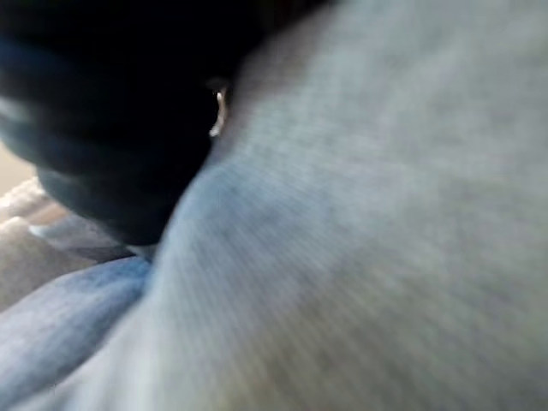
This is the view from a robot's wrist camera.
How far into the scene is the spot at pixel column 444, row 47, counting from the camera? Report lengths in millimetres.
Around 62 mm.
How far into the scene is the spot at pixel column 345, row 77, counting from the camera? Report lengths in millimetres.
Around 72 mm.
How far into the scene is the spot at pixel column 348, row 126, counting from the camera? Report lengths in millimetres.
Around 67 mm.
How far into the scene is the spot at pixel column 468, row 149, counting from the camera? Report lengths in millimetres.
Around 53 mm.
